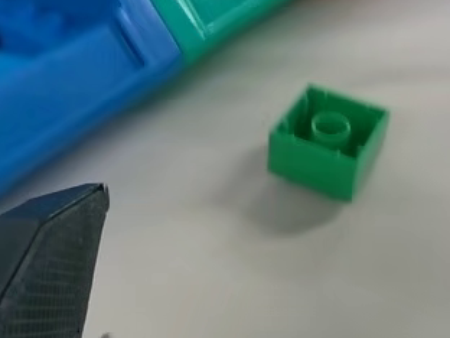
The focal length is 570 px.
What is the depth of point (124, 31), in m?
0.188
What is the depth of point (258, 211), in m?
0.189
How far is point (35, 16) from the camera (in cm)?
21.4
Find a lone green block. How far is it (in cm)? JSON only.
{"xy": [328, 140], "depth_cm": 18.6}
